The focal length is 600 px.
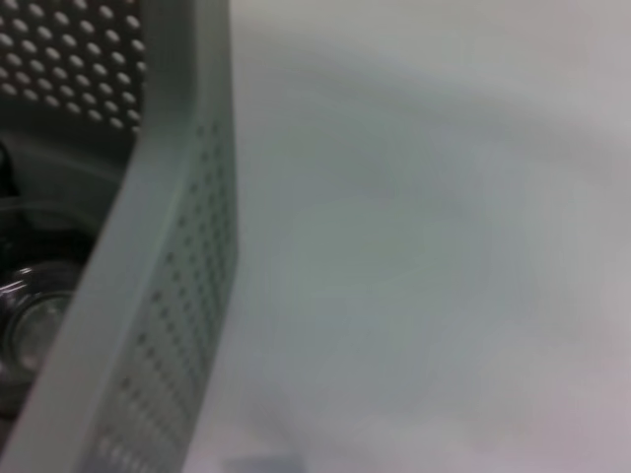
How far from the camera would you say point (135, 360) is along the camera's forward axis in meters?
0.125

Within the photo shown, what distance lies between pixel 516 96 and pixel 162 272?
25.7cm

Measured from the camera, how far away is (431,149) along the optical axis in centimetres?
30.6

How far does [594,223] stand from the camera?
0.292 metres

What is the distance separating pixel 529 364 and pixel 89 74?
21.5 centimetres

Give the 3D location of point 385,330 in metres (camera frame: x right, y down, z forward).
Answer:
(0.033, 0.039, 0.260)

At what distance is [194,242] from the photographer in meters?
0.155

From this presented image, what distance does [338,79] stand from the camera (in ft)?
1.060

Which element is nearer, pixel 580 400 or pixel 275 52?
pixel 580 400

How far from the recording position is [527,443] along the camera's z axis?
9.55 inches

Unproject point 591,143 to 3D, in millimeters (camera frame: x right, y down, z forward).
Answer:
(146, -50, 315)

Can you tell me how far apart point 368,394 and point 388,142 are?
12.9cm

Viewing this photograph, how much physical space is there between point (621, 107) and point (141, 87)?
9.94 inches

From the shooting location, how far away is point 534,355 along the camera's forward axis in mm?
260

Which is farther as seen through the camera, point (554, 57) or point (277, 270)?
point (554, 57)

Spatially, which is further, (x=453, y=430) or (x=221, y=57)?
(x=453, y=430)

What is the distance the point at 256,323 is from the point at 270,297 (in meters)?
0.013

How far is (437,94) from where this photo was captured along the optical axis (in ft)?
1.060

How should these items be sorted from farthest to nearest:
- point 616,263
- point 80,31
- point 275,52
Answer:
point 275,52
point 616,263
point 80,31

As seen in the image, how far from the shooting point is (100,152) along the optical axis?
0.276 metres

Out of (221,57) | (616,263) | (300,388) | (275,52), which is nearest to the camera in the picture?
(221,57)

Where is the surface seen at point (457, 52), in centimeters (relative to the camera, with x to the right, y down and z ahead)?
(8.3, -10.5, 33.8)

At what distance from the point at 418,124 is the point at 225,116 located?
17.6cm
